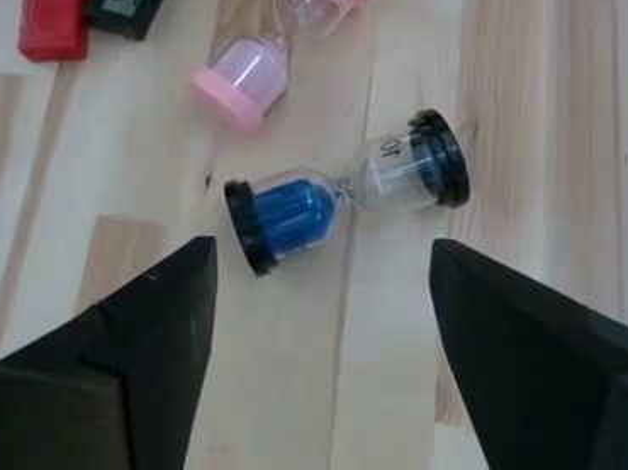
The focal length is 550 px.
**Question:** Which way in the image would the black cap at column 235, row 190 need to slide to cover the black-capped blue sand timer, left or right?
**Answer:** right

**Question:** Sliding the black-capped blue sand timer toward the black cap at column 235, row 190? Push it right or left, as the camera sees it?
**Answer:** left

